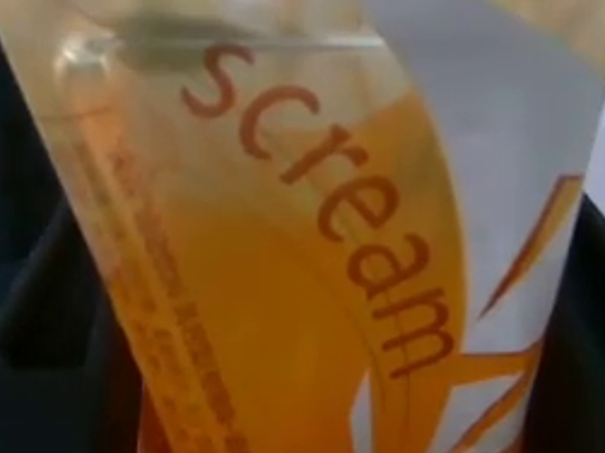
The distance from the camera to the point at (13, 208) is 0.150 m.
Seen from the camera, the point at (87, 449) lies at a depth of 0.071 m.
The distance from the camera to the point at (25, 401) is 0.074 m.
A string stretched from the point at (13, 208) to the point at (66, 403) would measure 0.086 m.
